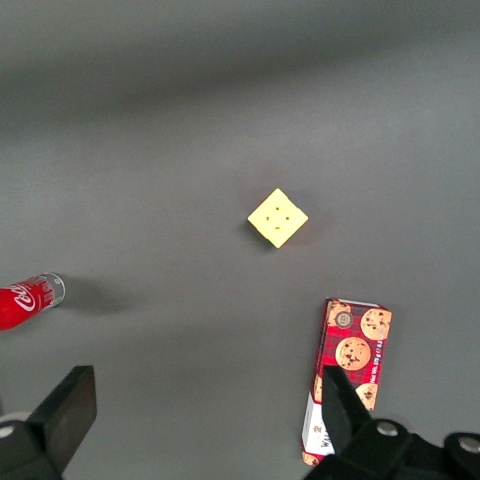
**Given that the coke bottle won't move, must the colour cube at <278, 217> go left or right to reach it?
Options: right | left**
left

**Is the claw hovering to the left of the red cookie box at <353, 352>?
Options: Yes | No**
Yes

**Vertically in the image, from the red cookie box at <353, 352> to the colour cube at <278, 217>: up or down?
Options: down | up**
up

